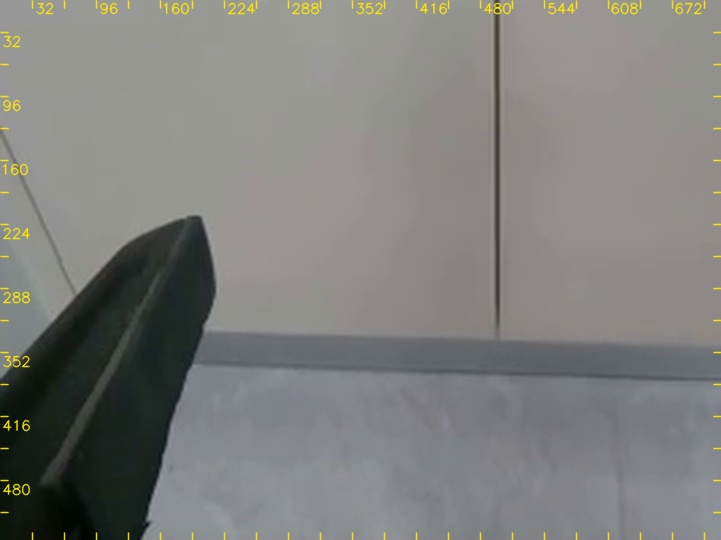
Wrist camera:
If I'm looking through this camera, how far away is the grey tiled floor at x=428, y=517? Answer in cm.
Approx. 83.9 centimeters

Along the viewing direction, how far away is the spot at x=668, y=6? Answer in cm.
Approx. 58.3 centimeters

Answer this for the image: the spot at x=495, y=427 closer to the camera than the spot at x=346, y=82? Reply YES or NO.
NO

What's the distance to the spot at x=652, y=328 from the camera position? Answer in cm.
Approx. 80.9 centimeters

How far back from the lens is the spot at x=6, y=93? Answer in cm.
Approx. 72.4 centimeters

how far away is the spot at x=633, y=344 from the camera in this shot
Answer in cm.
Approx. 83.1 centimeters

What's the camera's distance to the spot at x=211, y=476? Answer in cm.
Approx. 90.2 centimeters

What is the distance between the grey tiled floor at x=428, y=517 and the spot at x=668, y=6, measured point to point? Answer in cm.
Approx. 51.5 centimeters

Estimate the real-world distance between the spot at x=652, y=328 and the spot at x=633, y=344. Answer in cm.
Approx. 3.0 centimeters

